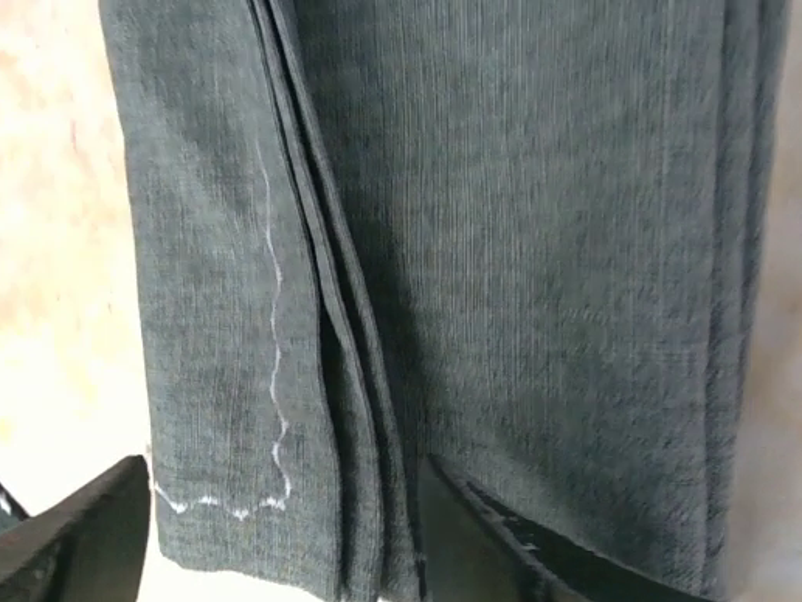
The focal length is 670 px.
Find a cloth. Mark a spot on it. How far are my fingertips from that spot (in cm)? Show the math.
Where the fingertips would meet: pixel (285, 469), depth ≈ 14.9 cm
Cloth: pixel (450, 179), depth ≈ 15.0 cm
Ahead = object depth - fingertip depth = 15.0 - 14.9 = 0.1 cm
Right of the fingertips ≈ 3.7 cm
Down from the fingertips ≈ -6.5 cm
Distance = √(ahead² + right² + down²) = √(0.1² + 3.7² + (-6.5)²) = 7.5 cm
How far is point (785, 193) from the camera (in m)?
0.120
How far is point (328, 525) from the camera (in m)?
0.171
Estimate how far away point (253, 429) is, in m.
0.182
